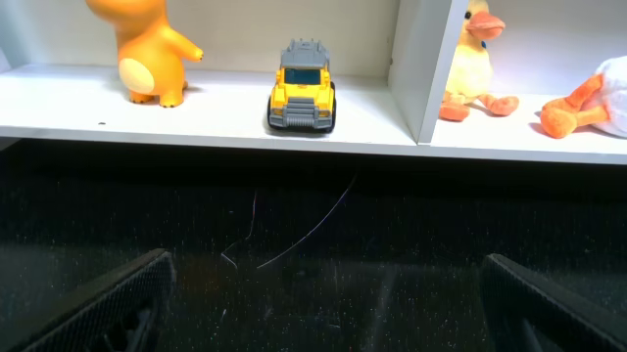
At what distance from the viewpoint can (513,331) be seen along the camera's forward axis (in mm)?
80

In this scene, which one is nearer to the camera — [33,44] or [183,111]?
[183,111]

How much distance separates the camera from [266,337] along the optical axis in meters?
0.233

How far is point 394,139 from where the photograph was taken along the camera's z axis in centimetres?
29.8

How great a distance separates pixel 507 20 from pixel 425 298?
0.339 meters

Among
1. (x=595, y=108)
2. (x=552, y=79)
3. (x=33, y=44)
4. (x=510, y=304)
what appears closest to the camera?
(x=510, y=304)

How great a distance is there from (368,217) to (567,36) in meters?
0.330

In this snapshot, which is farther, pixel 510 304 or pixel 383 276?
pixel 383 276

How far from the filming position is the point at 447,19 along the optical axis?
236 millimetres

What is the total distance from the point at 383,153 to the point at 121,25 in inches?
10.55

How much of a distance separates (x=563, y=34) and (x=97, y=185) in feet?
1.946

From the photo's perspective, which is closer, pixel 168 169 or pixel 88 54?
pixel 168 169

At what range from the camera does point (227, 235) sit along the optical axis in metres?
0.319

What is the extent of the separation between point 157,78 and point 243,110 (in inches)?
3.58

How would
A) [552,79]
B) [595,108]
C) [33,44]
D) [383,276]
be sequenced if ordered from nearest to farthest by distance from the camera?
[383,276], [595,108], [552,79], [33,44]

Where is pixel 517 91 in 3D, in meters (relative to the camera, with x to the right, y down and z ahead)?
(0.281, -0.114, 0.418)

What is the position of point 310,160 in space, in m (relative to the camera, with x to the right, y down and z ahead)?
(0.005, -0.022, 0.437)

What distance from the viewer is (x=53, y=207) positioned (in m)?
0.346

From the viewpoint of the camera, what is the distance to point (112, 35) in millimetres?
437

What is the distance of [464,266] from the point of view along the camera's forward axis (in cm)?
29.3

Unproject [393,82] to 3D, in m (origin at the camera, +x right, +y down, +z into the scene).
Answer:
(0.108, -0.117, 0.392)

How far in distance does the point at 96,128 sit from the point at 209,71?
0.189 m

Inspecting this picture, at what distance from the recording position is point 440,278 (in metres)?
0.281
